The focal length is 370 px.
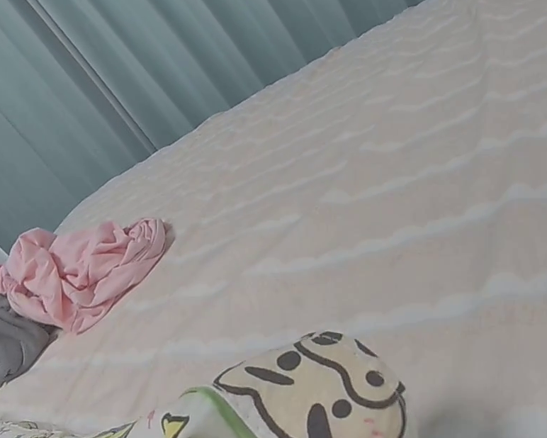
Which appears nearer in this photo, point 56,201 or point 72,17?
point 72,17

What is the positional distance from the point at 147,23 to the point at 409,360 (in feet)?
4.946

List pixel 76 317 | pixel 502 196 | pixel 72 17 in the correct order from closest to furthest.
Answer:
pixel 502 196
pixel 76 317
pixel 72 17

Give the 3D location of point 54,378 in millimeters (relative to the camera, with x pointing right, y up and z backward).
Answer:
(-253, -191, -357)

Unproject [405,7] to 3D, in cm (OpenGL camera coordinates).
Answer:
(48.3, 71.8, -120.4)

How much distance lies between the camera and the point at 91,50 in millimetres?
1378

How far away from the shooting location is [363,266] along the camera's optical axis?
0.272 metres

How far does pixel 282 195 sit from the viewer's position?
0.437 metres

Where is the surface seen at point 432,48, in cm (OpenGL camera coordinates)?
(26.0, 26.6, -56.3)

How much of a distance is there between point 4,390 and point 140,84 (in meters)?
1.358

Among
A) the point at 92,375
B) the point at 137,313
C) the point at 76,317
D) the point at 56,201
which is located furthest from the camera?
the point at 56,201

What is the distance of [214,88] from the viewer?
56.99 inches

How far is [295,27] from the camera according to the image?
1291mm

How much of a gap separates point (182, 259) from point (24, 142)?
5.743 ft

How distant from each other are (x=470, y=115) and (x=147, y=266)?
0.418 metres

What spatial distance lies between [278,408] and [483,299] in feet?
0.545

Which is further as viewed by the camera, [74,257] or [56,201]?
[56,201]

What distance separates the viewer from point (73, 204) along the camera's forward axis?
184.8cm

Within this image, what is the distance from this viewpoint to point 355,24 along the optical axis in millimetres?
1261

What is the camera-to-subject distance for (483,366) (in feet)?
0.553

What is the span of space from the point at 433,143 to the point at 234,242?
0.226m

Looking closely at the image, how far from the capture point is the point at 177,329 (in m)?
0.322

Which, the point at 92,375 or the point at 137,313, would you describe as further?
the point at 137,313
